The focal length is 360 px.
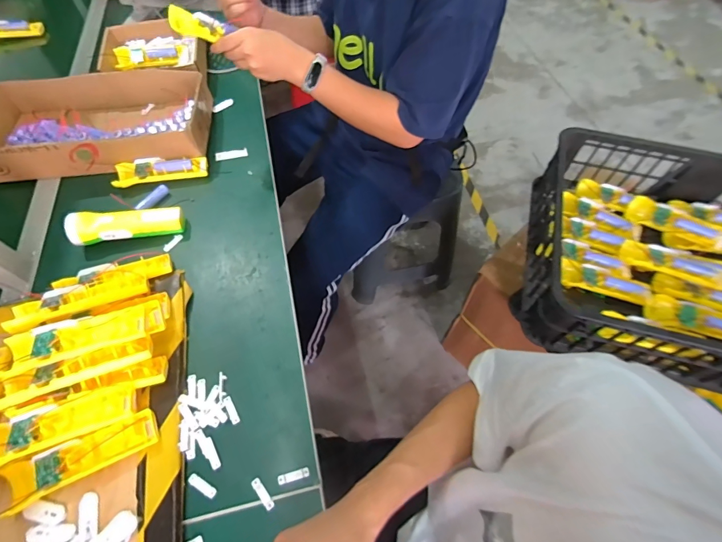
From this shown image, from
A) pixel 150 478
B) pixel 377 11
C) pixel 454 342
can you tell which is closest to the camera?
pixel 150 478

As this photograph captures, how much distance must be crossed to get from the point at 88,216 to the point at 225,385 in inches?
13.89

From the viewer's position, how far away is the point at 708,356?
556mm

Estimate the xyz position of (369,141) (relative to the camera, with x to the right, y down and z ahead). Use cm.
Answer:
(2.0, -30.0, 83.8)

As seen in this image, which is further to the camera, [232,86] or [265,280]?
[232,86]

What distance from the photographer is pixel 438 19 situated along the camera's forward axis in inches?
21.86

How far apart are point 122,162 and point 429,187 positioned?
0.640 meters

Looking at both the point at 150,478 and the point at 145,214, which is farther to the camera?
the point at 145,214

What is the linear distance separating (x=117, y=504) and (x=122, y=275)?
11.78 inches

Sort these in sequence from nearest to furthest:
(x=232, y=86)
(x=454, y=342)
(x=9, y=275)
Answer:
1. (x=9, y=275)
2. (x=232, y=86)
3. (x=454, y=342)

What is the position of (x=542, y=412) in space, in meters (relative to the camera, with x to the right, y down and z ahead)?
(0.142, 0.111, 0.285)

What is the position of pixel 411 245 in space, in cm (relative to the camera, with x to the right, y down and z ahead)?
(21.1, -10.9, 151.7)

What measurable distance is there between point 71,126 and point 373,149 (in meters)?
0.590

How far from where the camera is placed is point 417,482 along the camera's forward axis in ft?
1.299

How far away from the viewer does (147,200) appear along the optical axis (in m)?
0.649

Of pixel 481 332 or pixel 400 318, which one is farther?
pixel 400 318

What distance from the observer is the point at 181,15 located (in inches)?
21.72

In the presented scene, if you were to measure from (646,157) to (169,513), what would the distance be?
96.0 centimetres

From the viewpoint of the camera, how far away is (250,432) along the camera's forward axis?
18.30 inches

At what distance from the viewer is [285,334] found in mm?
529

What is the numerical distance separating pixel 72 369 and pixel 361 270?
99.0 centimetres

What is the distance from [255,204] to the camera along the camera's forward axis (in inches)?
25.73

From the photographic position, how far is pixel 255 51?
22.34 inches
